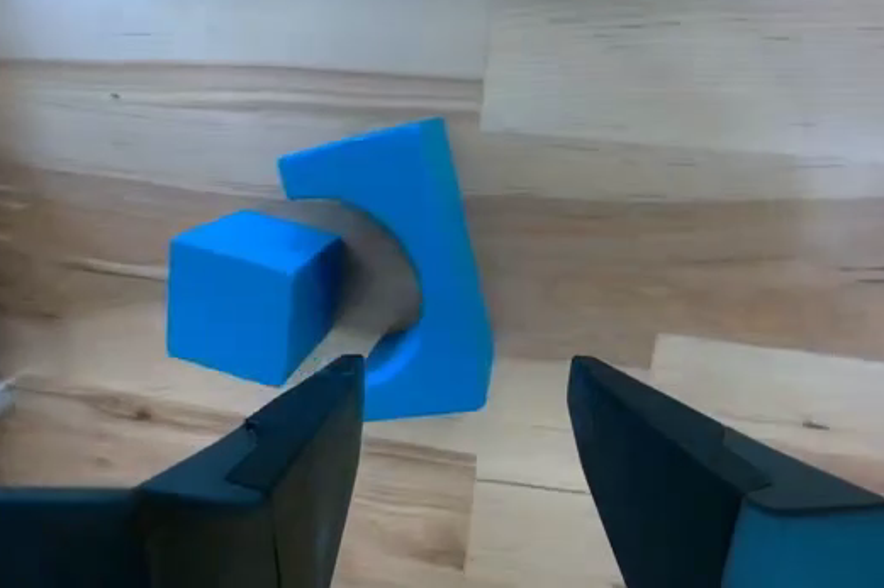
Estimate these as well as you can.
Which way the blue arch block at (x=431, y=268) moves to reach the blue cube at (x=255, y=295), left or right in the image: left.
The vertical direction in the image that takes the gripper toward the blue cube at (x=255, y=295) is up.
